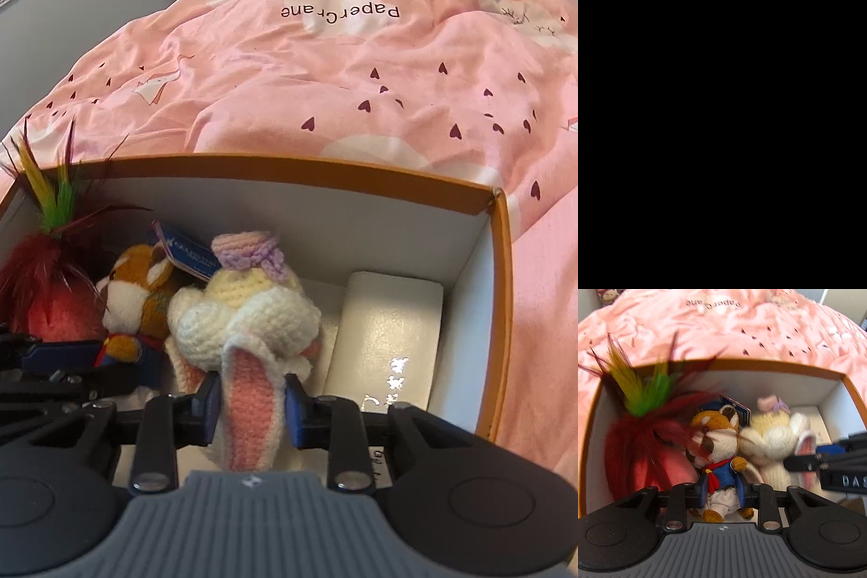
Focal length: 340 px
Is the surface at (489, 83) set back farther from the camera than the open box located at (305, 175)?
yes

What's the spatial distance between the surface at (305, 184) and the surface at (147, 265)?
~4 inches

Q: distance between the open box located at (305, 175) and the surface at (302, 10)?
~17 inches

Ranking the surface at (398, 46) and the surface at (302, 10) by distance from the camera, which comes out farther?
the surface at (302, 10)

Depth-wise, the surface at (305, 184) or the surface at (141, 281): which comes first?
the surface at (305, 184)

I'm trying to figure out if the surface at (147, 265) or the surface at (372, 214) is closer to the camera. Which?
the surface at (372, 214)

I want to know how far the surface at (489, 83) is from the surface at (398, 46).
~5 inches

